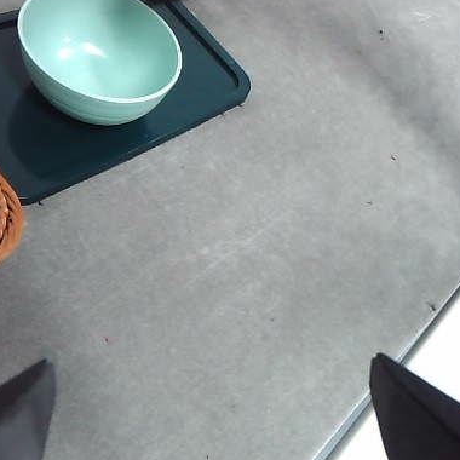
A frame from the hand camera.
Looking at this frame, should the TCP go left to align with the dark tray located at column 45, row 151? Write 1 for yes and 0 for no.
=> 1
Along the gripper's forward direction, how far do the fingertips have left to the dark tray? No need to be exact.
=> The dark tray lies ahead of the gripper tips, along the gripper axis, by 0.30 meters.
